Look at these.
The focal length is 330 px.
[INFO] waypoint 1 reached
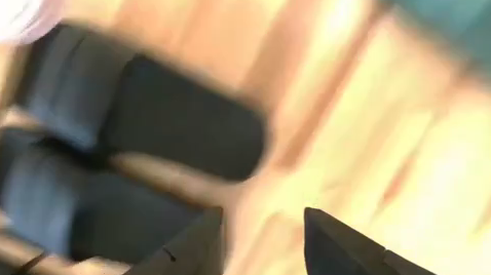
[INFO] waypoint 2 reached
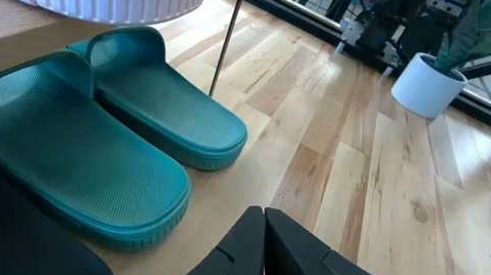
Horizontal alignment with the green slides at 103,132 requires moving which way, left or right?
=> left
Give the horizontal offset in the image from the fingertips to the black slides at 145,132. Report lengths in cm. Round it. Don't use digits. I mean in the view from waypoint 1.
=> left: ten centimetres
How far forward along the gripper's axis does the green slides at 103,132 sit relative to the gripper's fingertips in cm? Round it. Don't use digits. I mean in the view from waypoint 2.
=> seventeen centimetres
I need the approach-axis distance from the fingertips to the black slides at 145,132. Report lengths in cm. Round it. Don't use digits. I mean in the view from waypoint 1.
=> twenty centimetres
